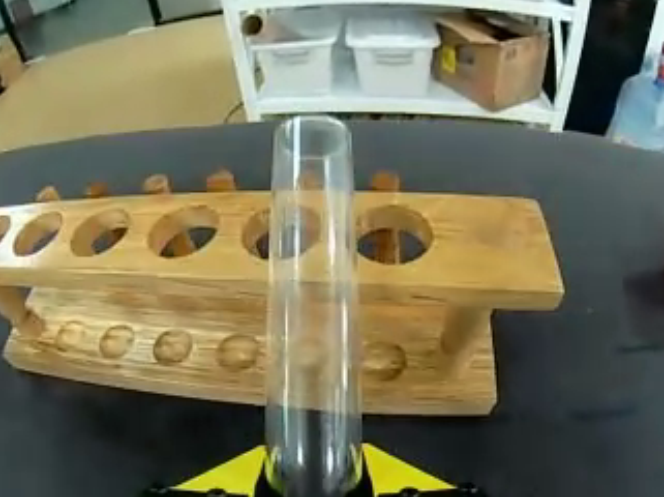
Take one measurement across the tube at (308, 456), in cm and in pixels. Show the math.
Actual size ≈ 2.0 cm
Edges: (270, 456), (359, 456)
Size in pixels = 359 − 270 = 89 px
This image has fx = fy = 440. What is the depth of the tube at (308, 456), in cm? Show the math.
Depth = focal length × actual size / size in pixels = 440 × 2.0 / 89 = 9.9 cm
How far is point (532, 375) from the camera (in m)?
0.174
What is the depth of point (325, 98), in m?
1.424
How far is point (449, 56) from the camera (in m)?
1.326
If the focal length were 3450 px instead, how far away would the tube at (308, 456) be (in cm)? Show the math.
Depth = focal length × actual size / size in pixels = 3450 × 2.0 / 89 = 77.5 cm
